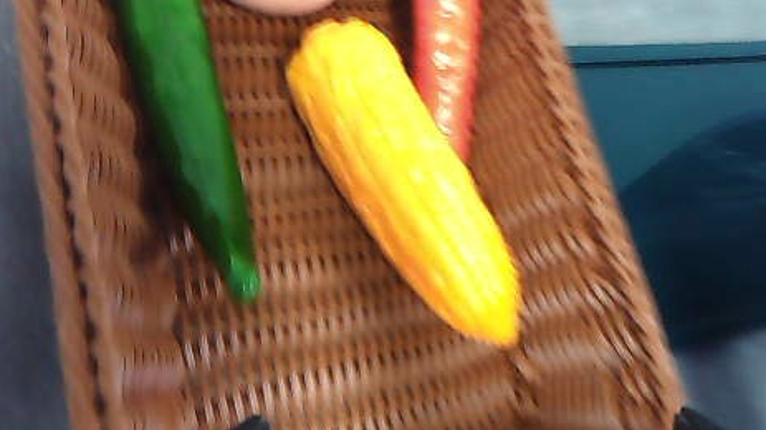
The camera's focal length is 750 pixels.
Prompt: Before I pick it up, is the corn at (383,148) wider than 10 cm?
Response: no

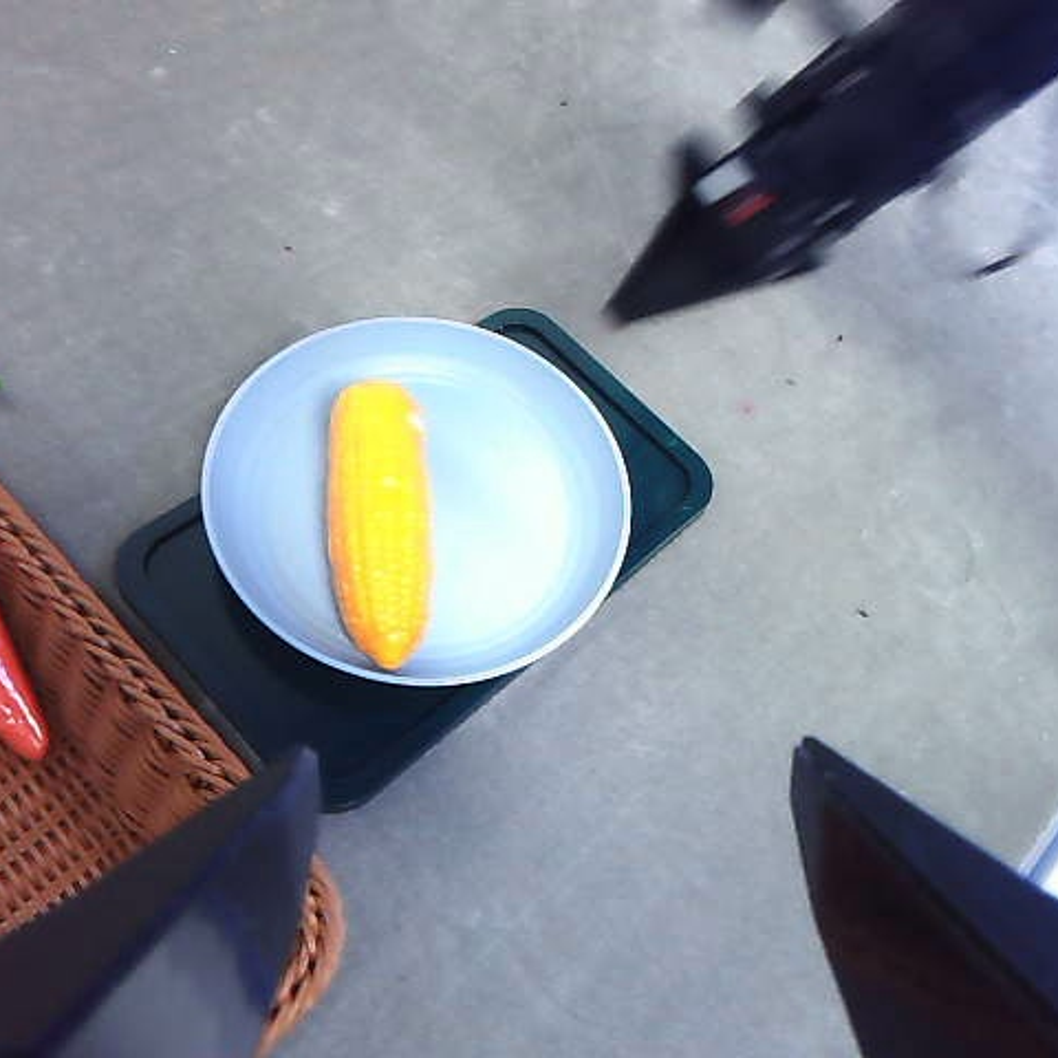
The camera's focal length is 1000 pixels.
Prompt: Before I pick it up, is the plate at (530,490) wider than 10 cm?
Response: yes

